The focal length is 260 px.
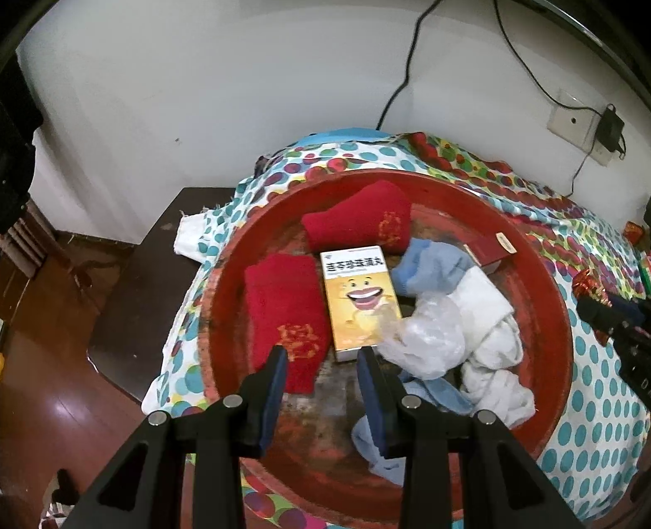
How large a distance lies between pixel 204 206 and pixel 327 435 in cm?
53.6

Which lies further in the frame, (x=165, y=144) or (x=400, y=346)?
(x=165, y=144)

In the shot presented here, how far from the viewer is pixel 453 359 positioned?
13.1 centimetres

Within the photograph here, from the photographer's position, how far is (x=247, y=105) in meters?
0.393

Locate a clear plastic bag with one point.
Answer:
(426,338)

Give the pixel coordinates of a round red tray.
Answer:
[547,305]

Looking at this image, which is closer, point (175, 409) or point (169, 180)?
point (175, 409)

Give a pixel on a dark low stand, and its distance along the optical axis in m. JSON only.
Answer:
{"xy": [150, 288], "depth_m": 0.406}

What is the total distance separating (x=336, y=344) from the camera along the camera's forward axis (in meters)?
0.166

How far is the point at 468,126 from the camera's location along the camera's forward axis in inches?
12.76

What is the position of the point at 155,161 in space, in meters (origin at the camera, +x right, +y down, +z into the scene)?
(-0.456, -0.290, 0.542)

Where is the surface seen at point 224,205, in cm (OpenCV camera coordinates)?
(-22.2, -13.5, 52.8)

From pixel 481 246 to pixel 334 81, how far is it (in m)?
0.326

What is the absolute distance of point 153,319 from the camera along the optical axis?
1.207ft

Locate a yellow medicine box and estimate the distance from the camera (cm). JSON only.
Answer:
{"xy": [361, 300], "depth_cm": 18.4}

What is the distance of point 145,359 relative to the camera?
325 millimetres

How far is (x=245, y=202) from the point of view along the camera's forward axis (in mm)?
381

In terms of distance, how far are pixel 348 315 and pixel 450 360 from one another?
0.077m

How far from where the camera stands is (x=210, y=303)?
0.575 feet

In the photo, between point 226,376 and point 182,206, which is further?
point 182,206

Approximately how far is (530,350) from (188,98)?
0.671 meters
